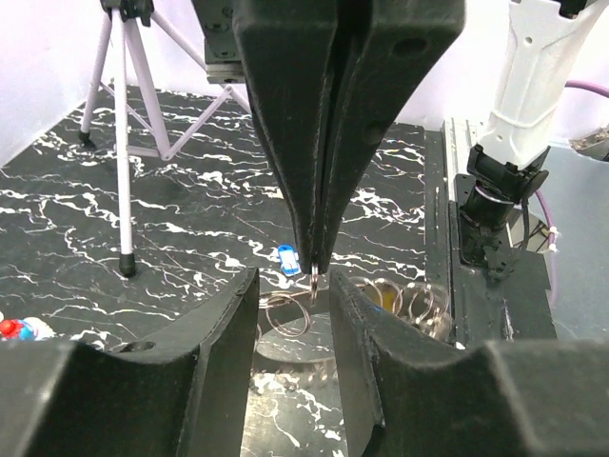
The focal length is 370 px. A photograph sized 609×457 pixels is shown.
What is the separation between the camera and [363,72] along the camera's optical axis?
92mm

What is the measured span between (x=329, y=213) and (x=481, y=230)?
1.562ft

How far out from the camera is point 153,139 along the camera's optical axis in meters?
0.691

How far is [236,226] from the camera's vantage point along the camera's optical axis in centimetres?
54.5

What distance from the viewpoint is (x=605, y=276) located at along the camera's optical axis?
0.504 meters

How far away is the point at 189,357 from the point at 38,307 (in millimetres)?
490

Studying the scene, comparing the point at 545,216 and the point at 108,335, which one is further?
the point at 545,216

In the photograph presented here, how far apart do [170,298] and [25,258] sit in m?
0.217

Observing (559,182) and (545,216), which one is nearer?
(545,216)

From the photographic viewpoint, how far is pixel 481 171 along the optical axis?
0.484 meters

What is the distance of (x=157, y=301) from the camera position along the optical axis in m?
0.456

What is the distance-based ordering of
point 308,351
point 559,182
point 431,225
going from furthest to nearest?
point 559,182, point 431,225, point 308,351

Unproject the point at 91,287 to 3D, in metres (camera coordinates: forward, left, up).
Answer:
(0.467, 0.260, -0.070)

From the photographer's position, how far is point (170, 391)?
51 millimetres

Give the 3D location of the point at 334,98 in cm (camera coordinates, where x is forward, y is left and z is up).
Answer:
(10.4, -1.0, 3.7)

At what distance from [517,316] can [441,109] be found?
461 mm

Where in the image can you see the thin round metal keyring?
[313,276]

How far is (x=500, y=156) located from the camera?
0.450 m
